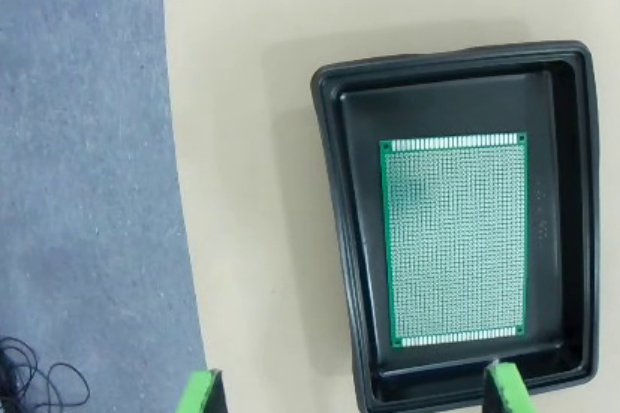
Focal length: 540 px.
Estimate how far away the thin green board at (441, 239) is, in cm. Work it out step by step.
Real size ~ 7.8 cm
Opposite edges: (387, 243), (526, 235)
Size in pixels = sqrt((526 - 387)**2 + (243 - 235)**2) = 139 px
Distance from the camera = focal length * real size / size in pixels = 540 * 7.8 / 139 = 30.3 cm
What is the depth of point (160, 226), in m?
1.167
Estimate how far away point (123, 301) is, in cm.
121.5
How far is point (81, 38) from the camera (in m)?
1.050
